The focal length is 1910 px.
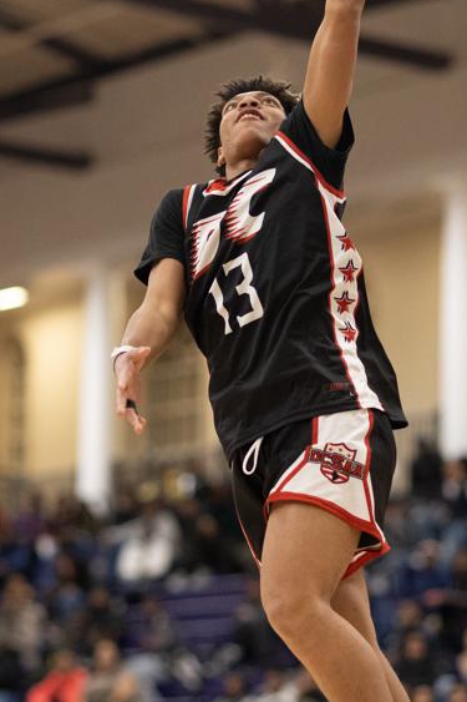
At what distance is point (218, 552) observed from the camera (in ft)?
71.3

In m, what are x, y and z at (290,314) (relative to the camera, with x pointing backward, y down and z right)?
(-4.87, -0.09, 0.15)

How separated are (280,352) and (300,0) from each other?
1735 cm

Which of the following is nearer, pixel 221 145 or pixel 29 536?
pixel 221 145

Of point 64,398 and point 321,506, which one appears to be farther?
point 64,398

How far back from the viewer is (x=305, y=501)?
4759 millimetres

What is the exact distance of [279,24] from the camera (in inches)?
798

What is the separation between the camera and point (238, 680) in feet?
55.3

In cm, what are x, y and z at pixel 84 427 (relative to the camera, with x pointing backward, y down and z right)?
(-2632, 105, -206)

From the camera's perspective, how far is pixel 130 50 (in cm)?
2568

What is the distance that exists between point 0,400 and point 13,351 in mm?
875

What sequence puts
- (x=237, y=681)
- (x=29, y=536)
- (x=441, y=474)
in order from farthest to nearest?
(x=29, y=536) → (x=441, y=474) → (x=237, y=681)

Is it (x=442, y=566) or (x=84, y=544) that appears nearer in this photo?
(x=442, y=566)

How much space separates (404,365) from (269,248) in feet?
68.1

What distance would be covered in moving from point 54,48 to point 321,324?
21261mm

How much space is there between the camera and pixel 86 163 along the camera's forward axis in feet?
87.3

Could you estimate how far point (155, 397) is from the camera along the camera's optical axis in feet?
96.2

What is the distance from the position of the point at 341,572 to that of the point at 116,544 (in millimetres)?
18389

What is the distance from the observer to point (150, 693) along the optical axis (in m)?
18.3

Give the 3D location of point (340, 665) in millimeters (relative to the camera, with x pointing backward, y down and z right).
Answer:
(-4733, 778, 265)

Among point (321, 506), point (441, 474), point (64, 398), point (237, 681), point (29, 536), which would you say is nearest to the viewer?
point (321, 506)

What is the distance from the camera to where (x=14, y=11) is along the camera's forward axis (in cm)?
2383

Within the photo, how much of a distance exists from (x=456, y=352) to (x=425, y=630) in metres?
6.64
